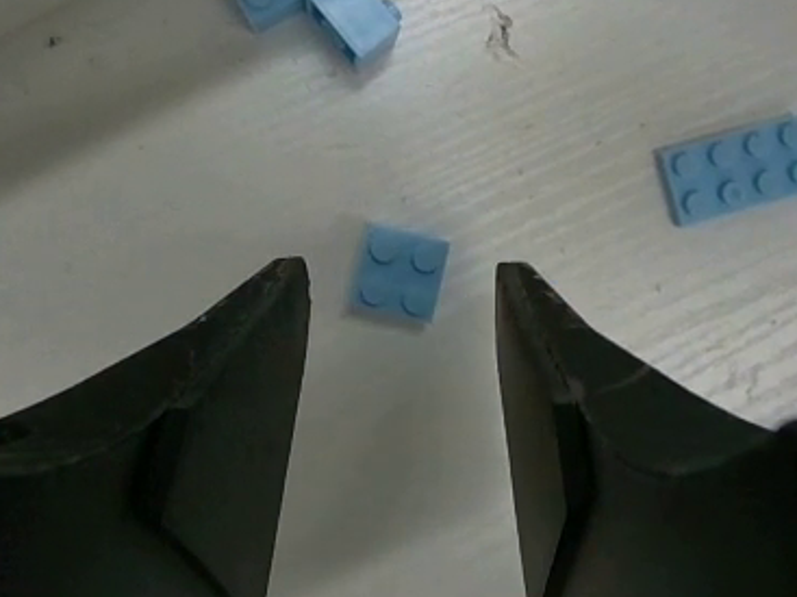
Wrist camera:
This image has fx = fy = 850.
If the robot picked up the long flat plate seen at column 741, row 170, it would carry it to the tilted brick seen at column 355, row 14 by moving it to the left in the frame.
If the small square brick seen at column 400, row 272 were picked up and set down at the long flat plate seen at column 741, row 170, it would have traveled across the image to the right.
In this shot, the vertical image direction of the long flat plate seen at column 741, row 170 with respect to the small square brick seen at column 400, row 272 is up.
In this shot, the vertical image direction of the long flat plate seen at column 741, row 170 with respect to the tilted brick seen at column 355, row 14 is down.
